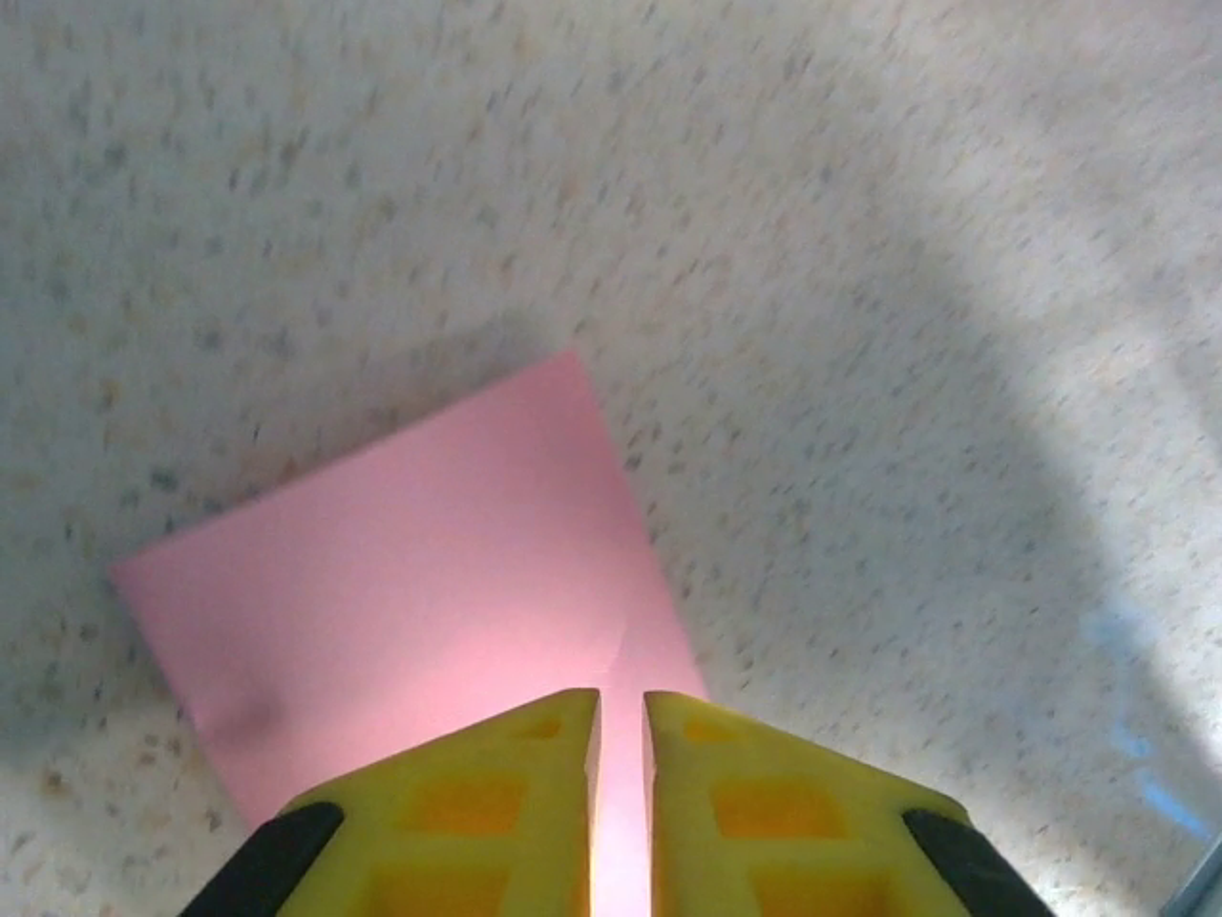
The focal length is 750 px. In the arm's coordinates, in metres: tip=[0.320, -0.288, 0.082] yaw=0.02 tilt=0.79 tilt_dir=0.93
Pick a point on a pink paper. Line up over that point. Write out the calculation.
Pink paper: pixel (455, 574)
Spot straight below the gripper: (449, 660)
Gap right in the picture ~ 0.000 m
Gap up in the picture ~ 0.018 m
Picture right, in the arm's axes = (cos(yaw), sin(yaw)) = (cos(0.02), sin(0.02)) = (1.000, 0.020)
Picture up, in the arm's axes = (-sin(yaw), cos(yaw)) = (-0.020, 1.000)
Move = gap right * picture right + gap up * picture up = 0.000 * (1.000, 0.020) + 0.018 * (-0.020, 1.000) = (0.000, 0.018) m
Goal = tip + move = (0.320, -0.288) + (0.000, 0.018) = (0.320, -0.270) m
Length of the move = sqrt(0.000**2 + 0.018**2) = 0.018 m
Already lined up (within 0.02 m)? 0.018 < 0.02, so yes
